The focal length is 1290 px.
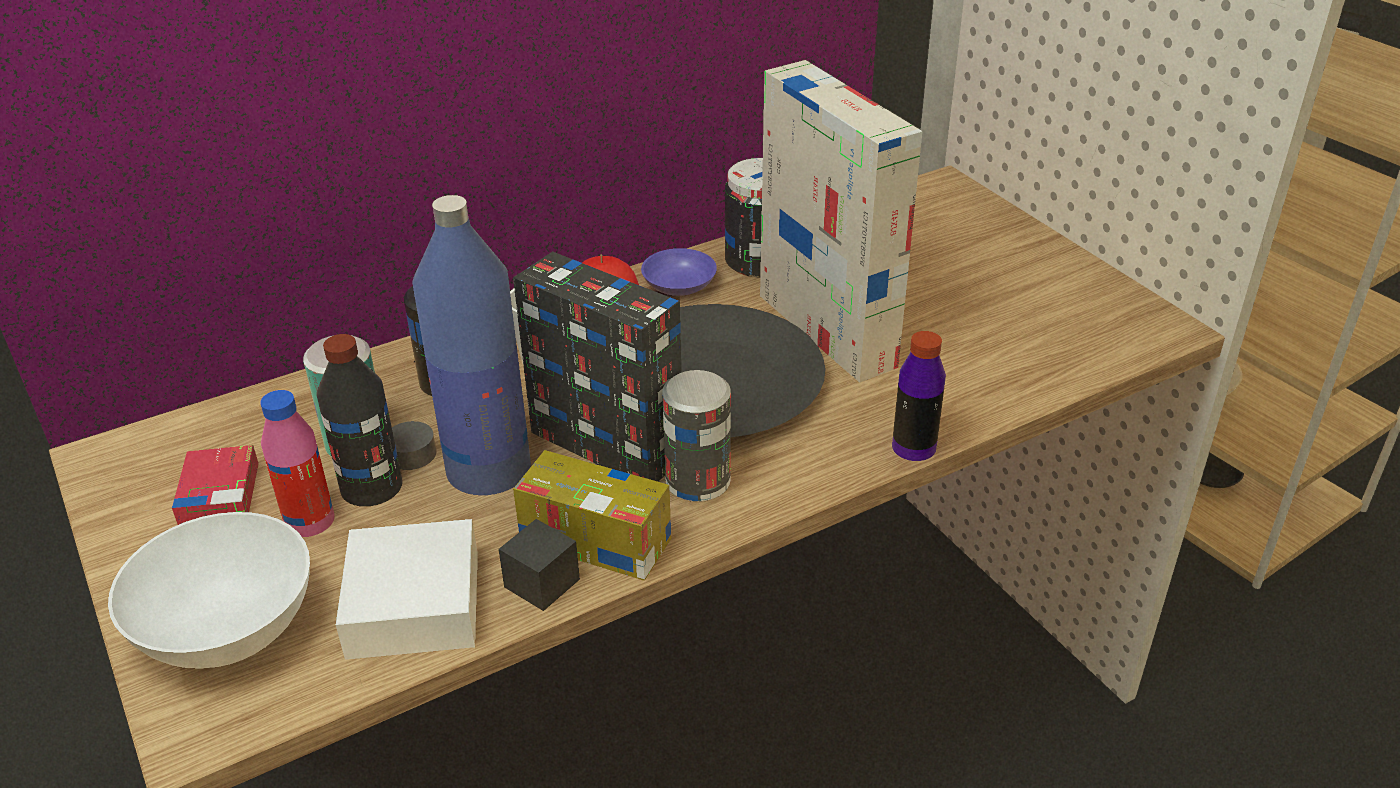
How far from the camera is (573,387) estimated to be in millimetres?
1296

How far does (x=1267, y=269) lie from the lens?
2.111m

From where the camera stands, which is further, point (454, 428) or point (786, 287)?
point (786, 287)

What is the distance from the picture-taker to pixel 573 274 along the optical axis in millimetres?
1265

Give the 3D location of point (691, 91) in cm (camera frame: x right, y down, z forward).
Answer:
(-1.2, -42.8, 182.2)

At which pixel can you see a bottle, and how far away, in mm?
(919, 399), 1291 mm

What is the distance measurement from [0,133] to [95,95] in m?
0.105

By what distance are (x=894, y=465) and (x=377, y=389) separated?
1.727ft

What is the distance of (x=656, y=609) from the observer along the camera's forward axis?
2062 mm

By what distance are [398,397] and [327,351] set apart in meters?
0.240

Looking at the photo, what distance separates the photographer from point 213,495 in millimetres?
1271

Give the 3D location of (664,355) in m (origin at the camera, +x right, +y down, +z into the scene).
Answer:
(-0.034, -0.037, 1.239)

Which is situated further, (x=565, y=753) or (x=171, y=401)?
(x=565, y=753)

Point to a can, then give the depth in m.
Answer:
(697,435), 1.236 m

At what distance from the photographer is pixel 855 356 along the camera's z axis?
4.711 ft

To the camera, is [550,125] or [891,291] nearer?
[891,291]

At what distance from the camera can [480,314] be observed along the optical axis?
1178 millimetres

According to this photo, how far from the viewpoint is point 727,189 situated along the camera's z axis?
1580mm

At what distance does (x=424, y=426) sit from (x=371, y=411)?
0.416ft
